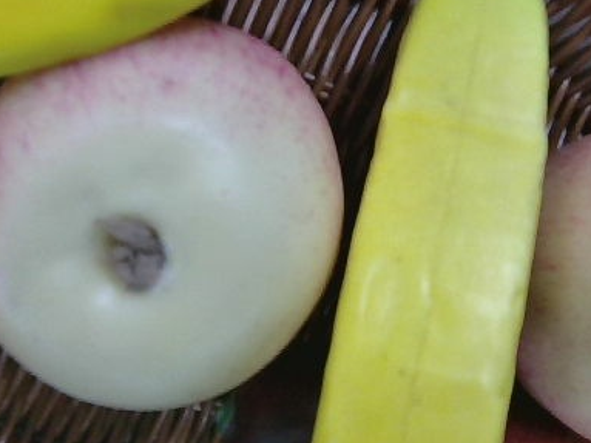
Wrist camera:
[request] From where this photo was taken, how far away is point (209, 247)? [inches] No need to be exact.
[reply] 5
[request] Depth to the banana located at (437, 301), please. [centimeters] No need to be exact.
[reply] 12
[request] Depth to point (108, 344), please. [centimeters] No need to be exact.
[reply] 13
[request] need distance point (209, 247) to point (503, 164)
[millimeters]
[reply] 53
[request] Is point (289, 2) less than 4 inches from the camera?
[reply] No.
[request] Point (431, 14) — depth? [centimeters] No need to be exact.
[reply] 14
